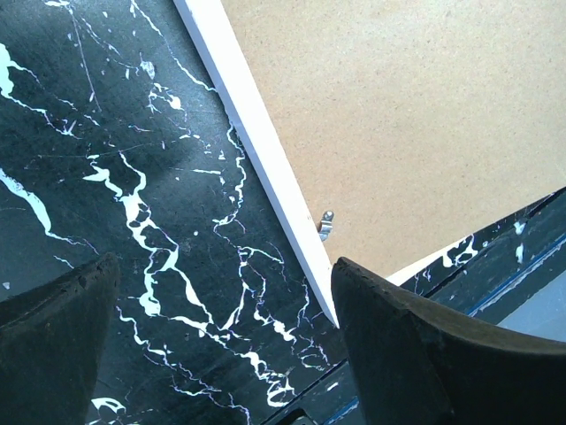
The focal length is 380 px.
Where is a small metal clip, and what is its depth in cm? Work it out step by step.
Location: (326, 226)
Edge pixels: (322, 240), (329, 211)
Apparent size = √((329 − 322)² + (240 − 211)²) = 30 px
Physical size ≈ 2.1 cm
Distance from the camera = focal length × physical size / apparent size = 380 × 2.1 / 30 = 26.6 cm
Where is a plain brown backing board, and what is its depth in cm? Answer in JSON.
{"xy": [439, 99], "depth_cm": 26.2}
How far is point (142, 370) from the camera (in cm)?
27.5
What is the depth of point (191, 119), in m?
0.214
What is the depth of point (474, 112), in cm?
28.2
